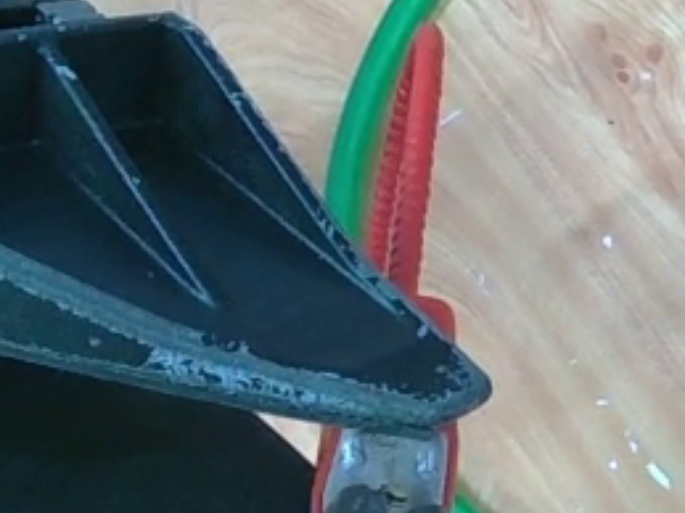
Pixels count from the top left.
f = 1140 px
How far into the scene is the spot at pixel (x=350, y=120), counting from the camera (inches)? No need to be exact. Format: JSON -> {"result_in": 15}
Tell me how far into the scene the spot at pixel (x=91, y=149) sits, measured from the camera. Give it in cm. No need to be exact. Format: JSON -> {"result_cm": 17}
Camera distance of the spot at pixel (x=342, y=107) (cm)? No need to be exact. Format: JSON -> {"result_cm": 39}
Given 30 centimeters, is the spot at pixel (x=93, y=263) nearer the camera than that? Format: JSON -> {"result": true}
